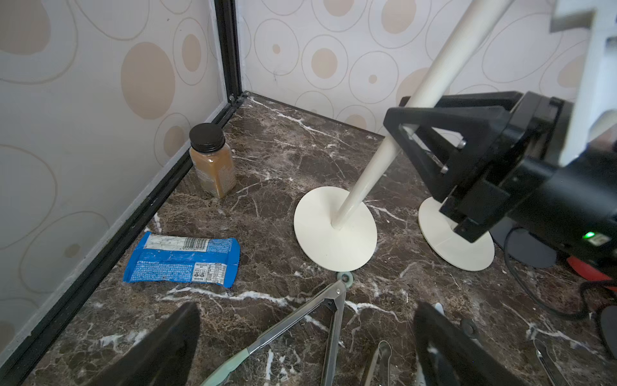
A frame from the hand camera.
Q1. Would shoving the blue snack wrapper leftward bring it closer to the middle of the picture?
A1. no

Q2. A card covers exactly one half of the image, right or left. Which half must it be if the blue snack wrapper is showing?
A2. right

